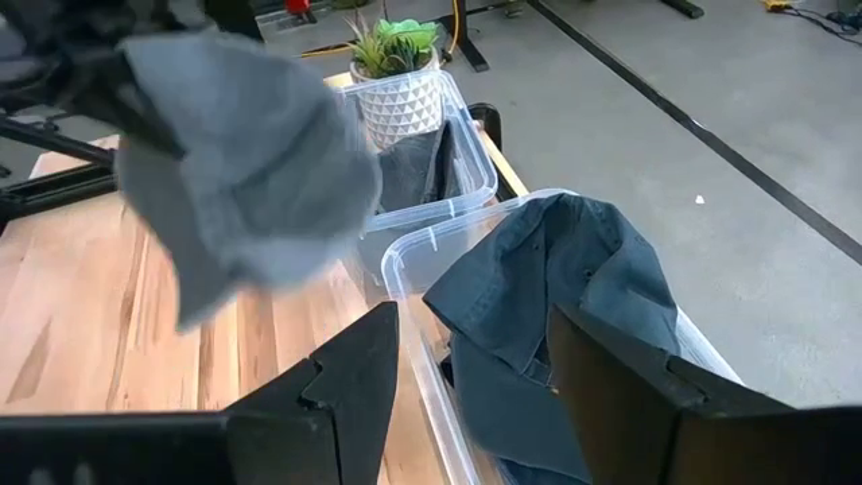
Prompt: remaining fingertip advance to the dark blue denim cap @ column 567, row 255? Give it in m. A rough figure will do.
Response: 0.22 m

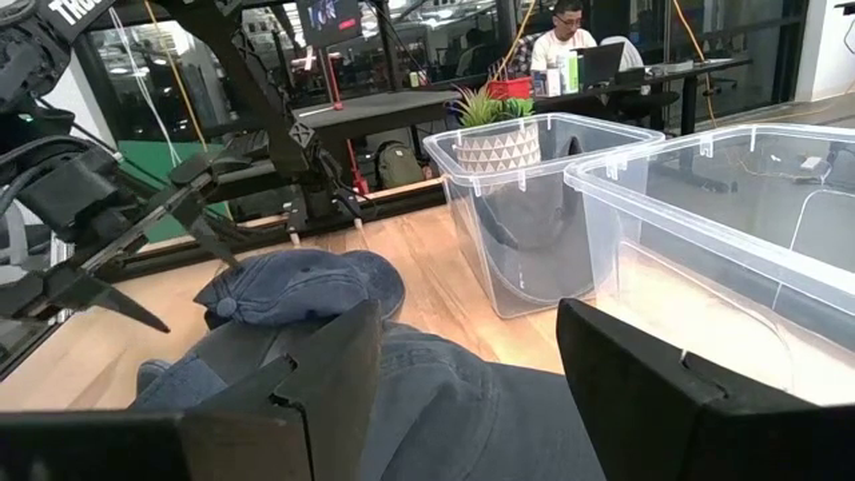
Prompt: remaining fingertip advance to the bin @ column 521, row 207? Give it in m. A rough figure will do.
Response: 0.27 m

